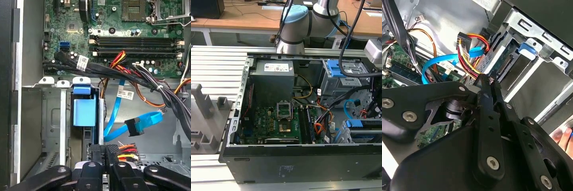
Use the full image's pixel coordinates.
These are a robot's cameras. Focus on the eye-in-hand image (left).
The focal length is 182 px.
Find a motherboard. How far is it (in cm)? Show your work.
Location: (130, 17)
Edges: (43, 24), (181, 24)
Apparent span = 181 - 43 = 138 px
True span ~ 24.2 cm
Depth = focal length * true span / apparent span = 182 * 24.2 / 138 = 31.9 cm
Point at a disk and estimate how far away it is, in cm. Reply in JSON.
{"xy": [83, 111], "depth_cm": 17.6}
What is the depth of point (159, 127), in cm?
33.0
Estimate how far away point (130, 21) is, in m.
0.318
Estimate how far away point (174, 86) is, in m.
0.319
